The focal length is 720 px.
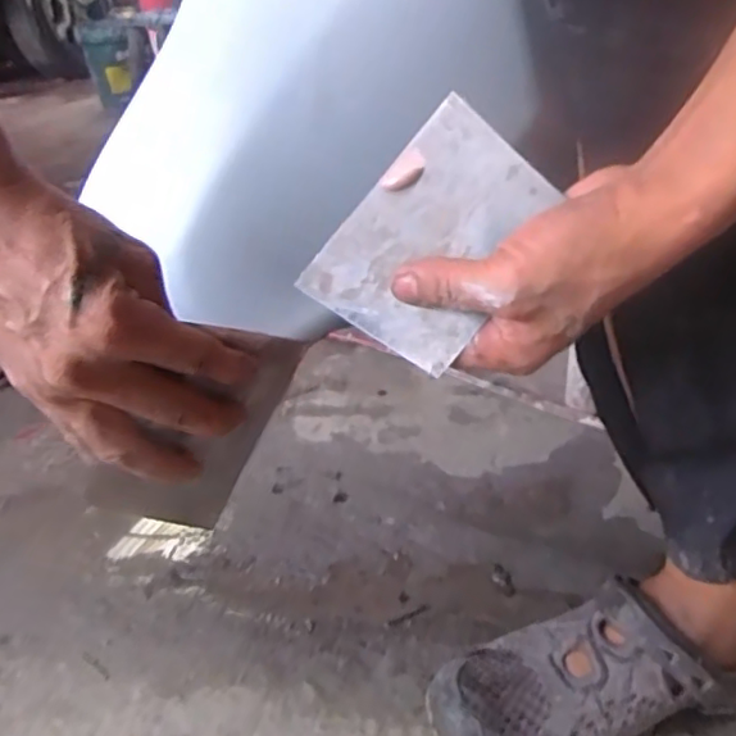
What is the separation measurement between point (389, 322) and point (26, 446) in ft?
2.187

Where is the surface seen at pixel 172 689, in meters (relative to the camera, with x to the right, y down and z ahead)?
(-0.147, 0.241, 0.540)

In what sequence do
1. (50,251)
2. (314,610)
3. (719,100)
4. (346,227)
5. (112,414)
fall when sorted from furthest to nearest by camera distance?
1. (314,610)
2. (346,227)
3. (112,414)
4. (50,251)
5. (719,100)

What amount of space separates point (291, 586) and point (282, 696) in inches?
4.61

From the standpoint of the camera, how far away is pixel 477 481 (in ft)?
2.451

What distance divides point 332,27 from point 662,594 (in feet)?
1.317

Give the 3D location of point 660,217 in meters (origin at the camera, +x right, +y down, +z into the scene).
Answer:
(0.115, -0.059, 0.281)

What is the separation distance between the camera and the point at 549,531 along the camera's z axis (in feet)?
2.204

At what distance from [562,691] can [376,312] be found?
27.9 centimetres

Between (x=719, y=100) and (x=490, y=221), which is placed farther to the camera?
(x=490, y=221)

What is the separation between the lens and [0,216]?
29.6 cm

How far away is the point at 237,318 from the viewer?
0.391m

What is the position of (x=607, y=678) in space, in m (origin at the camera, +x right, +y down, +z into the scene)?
(0.151, 0.196, 0.454)

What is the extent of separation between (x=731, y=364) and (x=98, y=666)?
50.7 centimetres

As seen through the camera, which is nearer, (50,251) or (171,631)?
(50,251)

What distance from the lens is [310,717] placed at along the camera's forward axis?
1.671ft

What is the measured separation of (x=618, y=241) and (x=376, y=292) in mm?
120

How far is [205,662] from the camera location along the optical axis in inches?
22.24

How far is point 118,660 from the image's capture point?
57.3cm

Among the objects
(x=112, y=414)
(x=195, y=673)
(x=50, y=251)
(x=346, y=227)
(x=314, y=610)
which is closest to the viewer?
(x=50, y=251)

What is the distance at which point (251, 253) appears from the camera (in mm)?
395

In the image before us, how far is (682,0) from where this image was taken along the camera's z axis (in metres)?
0.313
